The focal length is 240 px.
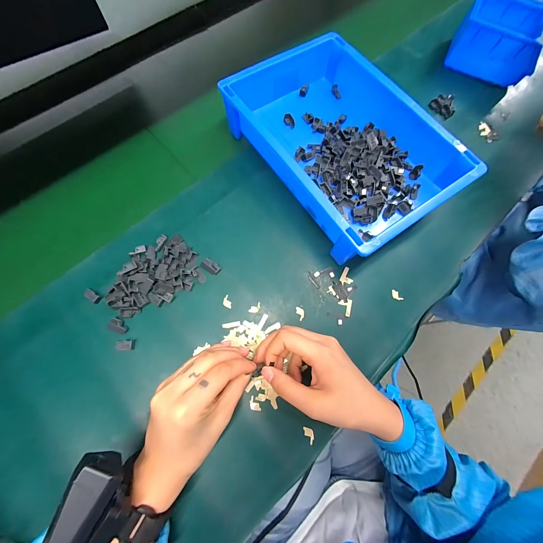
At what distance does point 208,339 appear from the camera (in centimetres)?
28.8

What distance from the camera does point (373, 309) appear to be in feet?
1.03

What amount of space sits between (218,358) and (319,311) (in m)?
0.14

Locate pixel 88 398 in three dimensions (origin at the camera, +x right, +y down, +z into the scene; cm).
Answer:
(-21.3, 14.8, 27.9)

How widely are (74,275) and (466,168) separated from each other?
1.718ft

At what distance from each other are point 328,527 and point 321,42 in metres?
0.68

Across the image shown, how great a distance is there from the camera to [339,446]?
395 millimetres

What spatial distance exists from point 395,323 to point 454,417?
94.8cm

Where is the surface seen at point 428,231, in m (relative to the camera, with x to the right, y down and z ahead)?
(0.233, -0.060, 0.354)

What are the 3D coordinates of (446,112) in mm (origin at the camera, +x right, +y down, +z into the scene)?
(296, -269, 405)

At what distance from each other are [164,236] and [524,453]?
4.563 ft

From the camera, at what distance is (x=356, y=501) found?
0.33 m

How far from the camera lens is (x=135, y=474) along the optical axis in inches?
8.24

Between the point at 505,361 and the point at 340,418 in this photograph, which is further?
the point at 505,361

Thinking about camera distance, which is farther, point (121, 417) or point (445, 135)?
point (445, 135)

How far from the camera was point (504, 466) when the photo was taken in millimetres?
855

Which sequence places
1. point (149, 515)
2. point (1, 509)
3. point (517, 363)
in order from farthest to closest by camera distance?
point (517, 363)
point (1, 509)
point (149, 515)

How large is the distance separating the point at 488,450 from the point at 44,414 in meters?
1.30

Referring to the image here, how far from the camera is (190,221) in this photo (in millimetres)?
330

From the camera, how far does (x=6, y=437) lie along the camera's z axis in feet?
0.86

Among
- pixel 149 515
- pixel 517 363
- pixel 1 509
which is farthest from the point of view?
pixel 517 363

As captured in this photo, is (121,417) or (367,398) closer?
(367,398)

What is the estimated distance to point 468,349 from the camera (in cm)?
98.6
